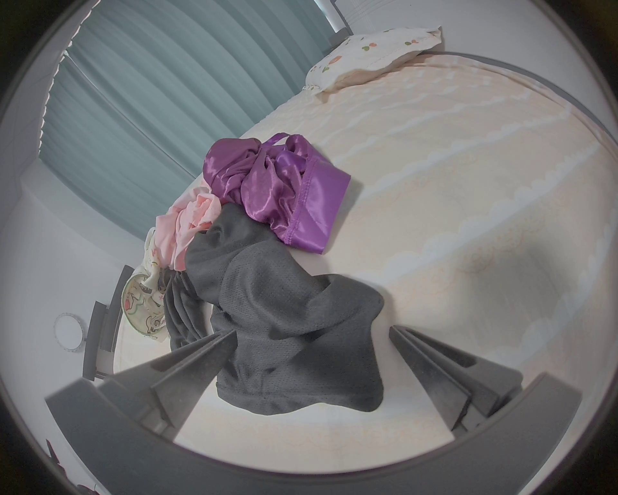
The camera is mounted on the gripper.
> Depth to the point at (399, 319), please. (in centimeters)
8.5 centimeters
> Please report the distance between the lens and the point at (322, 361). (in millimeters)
78 millimeters
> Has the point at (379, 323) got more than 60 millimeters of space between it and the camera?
Yes
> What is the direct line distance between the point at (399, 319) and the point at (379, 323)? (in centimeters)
1.3 centimeters
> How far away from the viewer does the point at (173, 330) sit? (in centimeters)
16.8 centimeters
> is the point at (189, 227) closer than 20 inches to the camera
Yes
